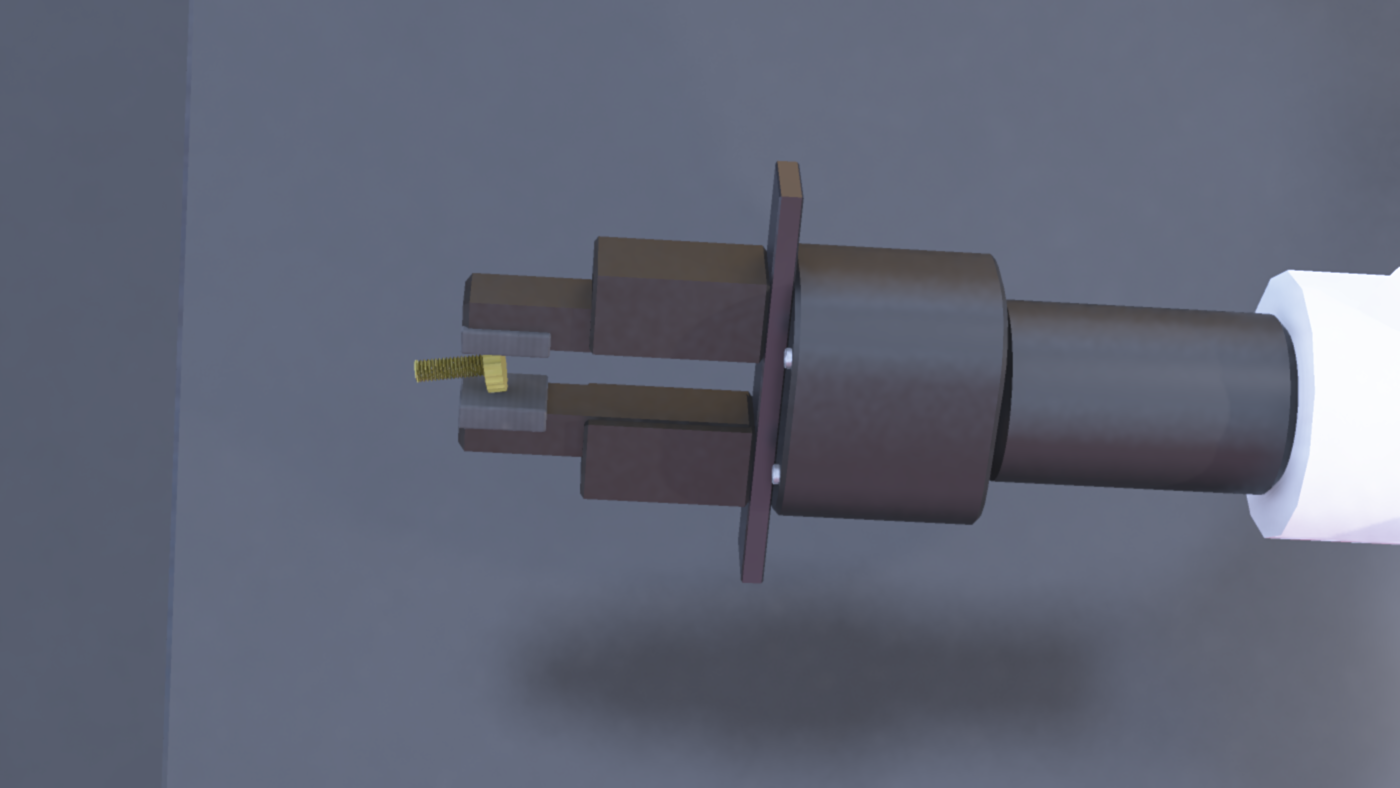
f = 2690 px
**How far are the bolt near [465, 369] and the point at [1108, 162] from each other? Roughly is fine. Say it as you would aloud.**
Twenty-nine centimetres.

**Relative to the camera, is the bolt near [465, 369] nearer than the point at [765, 208]?**
Yes.

**Which one's nearer, the point at [1029, 316] or the point at [1108, 162]?**
The point at [1029, 316].

**I want to know how far the point at [766, 396] is from the camera. Roughly is fine. Say it as you would aloud.**
Sixty-eight centimetres.

**Which one is less deep in the scene, the point at [1258, 309] or the point at [432, 318]?**
The point at [1258, 309].

**Distance of the point at [608, 759] from the lens? Roughly is fine. Say it as you would aloud.**
Eighty-three centimetres.

